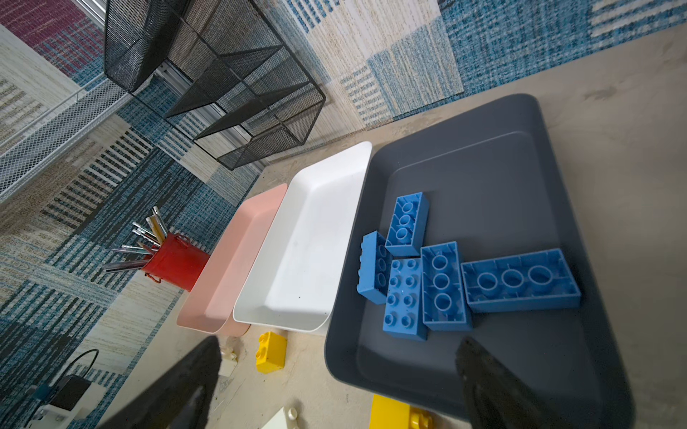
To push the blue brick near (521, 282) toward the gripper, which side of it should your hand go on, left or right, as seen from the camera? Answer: right
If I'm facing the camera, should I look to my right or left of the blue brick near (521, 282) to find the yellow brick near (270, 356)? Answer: right
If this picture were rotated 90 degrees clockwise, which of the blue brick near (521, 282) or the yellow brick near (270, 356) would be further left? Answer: the yellow brick
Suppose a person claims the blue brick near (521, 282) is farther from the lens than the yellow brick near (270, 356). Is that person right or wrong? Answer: wrong
